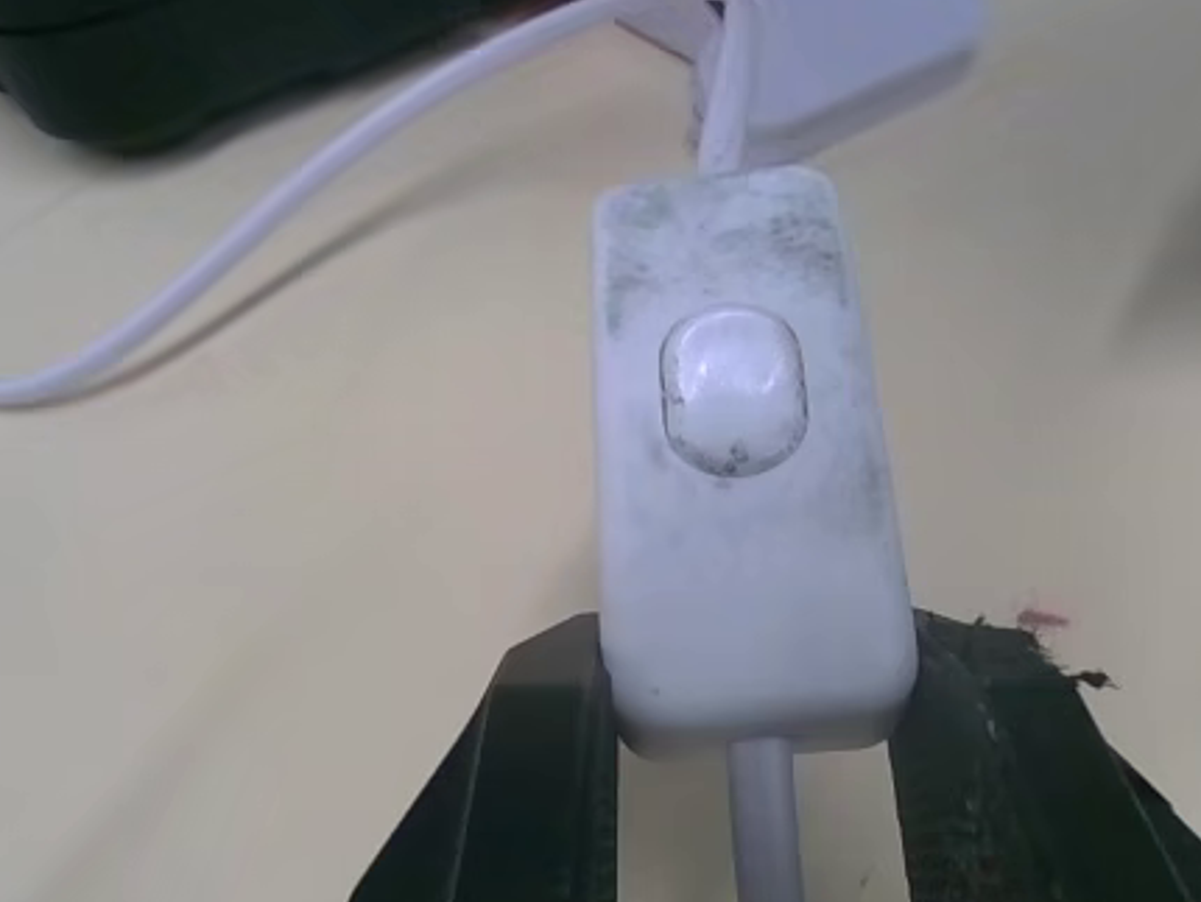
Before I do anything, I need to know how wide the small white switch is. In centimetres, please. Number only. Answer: 1.1
